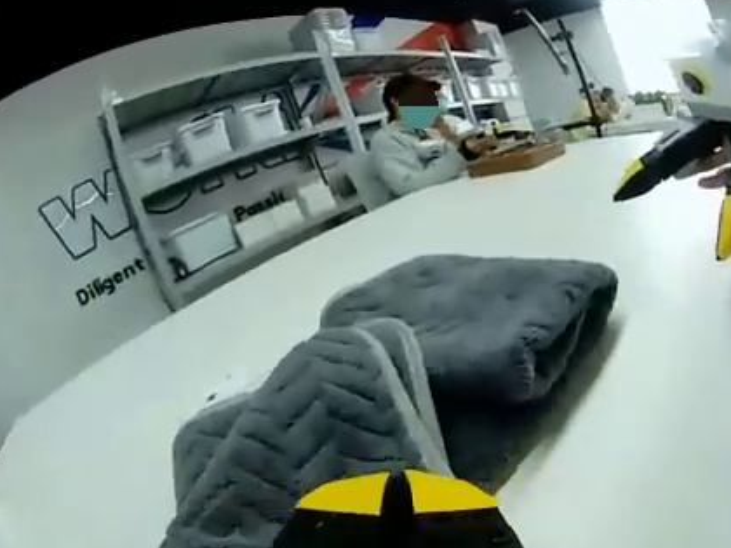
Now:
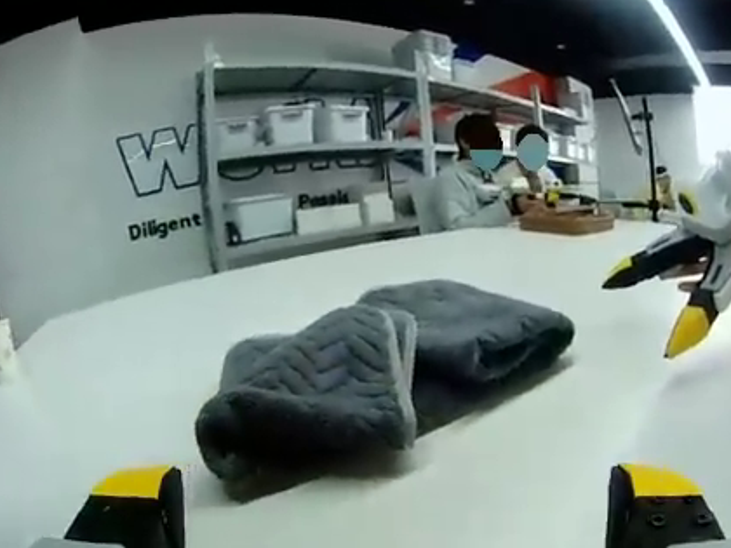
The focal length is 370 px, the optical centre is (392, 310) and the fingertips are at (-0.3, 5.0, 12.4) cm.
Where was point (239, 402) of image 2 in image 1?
out of view
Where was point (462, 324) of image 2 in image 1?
[480, 318]
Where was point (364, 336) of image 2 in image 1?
[345, 383]
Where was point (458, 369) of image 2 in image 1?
[506, 393]
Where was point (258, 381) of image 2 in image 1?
[209, 517]
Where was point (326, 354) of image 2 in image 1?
[298, 431]
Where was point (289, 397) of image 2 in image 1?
[262, 536]
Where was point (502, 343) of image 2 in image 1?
[553, 333]
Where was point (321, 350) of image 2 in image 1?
[288, 428]
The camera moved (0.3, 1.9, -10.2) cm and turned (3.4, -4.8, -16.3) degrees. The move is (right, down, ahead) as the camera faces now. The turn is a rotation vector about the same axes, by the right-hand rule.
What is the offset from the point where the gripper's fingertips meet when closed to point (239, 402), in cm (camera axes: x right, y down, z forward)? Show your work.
Match in image 1: out of view, so can't triangulate
Estimated depth ≈ 18.9 cm
Right of the camera ≈ -8.5 cm
Down from the camera ≈ 5.1 cm
From the fingertips = (right, down, depth) - fingertips = (-8.5, 5.1, 18.9) - (-0.3, 5.0, 12.4) = (-8.2, 0.1, 6.5) cm
If I closed now, would that point be between the fingertips? no
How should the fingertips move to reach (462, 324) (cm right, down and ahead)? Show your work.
Match in image 1: (480, 318)
Lens distortion: small
Corrected for the turn = (480, 318) rotated by (-3.4, 4.8, 16.3) degrees = (504, 370)
Shift in y = 370 - 324 = 46 px
Pixels from centre = 370 - 310 = 60 px
Depth = (focal length × move down - pixels from centre × move ahead) / shift = (370 × 1.9 - 60 × (-10.2)) / 46 = (703 - (-612)) / 46 = 1315 / 46 = 28.6 cm
Right of the camera = (x - centre x) × depth / focal length = (462 - 392) × 28.6 / 370 = 5.4 cm
Down from the camera = (y - centre y) × depth / focal length = (324 - 310) × 28.6 / 370 = 1.1 cm
From the fingertips = (right, down, depth) - fingertips = (5.4, 1.1, 28.6) - (-0.3, 5.0, 12.4) = (5.7, -3.9, 16.2) cm
If I closed now, would that point be between the fingertips? no
